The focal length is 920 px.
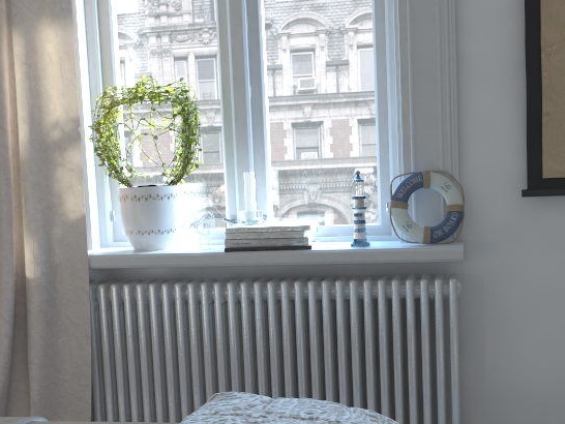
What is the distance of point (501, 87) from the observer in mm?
2817

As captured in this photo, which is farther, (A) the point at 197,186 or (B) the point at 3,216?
(A) the point at 197,186

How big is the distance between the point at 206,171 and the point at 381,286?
768 mm

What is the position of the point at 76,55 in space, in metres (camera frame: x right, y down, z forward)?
(-0.69, -0.52, 3.10)

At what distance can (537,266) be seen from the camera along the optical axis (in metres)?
2.82

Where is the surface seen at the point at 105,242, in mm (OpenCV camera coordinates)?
(-616, 107, 3199)

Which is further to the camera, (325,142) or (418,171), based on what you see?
(325,142)

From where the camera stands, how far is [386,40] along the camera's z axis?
296 centimetres

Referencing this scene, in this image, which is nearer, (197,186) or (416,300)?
(416,300)

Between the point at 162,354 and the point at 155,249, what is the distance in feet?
1.13

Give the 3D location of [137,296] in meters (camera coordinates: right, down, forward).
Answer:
(-0.47, 0.27, 2.95)

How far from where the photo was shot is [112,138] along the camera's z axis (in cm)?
320

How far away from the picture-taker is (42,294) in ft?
9.51

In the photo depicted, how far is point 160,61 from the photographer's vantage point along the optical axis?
125 inches

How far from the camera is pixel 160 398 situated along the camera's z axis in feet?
9.72

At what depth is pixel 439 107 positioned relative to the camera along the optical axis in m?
2.84

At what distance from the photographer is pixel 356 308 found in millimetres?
2807

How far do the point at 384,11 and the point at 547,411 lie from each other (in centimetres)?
137

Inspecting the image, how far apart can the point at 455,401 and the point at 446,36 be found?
1113 millimetres

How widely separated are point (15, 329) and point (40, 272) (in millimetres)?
224

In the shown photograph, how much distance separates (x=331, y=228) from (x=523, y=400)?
0.83 metres
